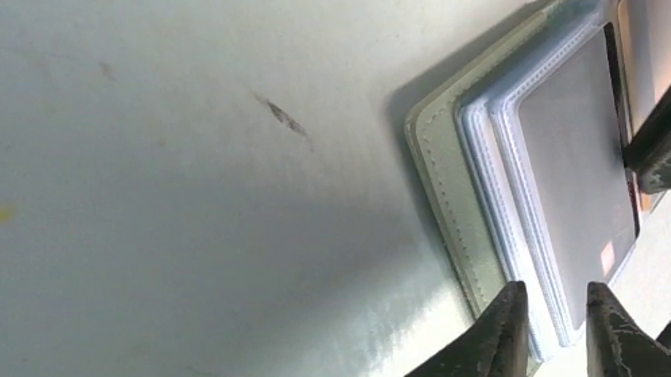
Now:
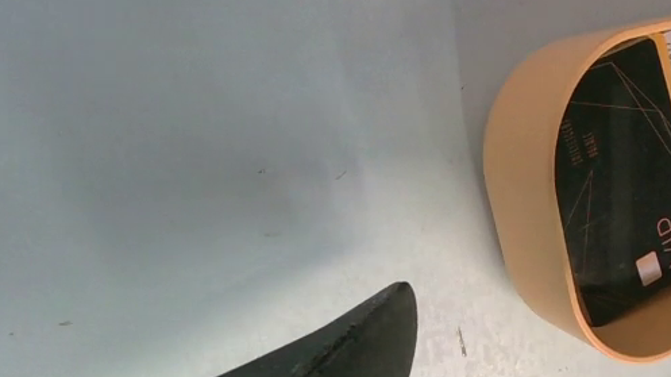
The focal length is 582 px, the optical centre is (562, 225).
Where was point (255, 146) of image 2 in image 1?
out of view
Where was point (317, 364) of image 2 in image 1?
on the gripper
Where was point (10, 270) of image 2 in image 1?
out of view
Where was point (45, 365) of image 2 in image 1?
out of view
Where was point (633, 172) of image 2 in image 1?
out of view
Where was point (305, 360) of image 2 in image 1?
on the gripper
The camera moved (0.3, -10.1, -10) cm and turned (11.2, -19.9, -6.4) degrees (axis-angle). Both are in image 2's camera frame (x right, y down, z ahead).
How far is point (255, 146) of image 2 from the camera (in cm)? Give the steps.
Match in image 1: out of view, so can't triangulate
Depth by eye ≈ 14.5 cm
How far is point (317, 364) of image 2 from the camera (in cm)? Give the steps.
Match in image 1: it moves with the camera, so can't triangulate
Depth by eye ≈ 9.2 cm
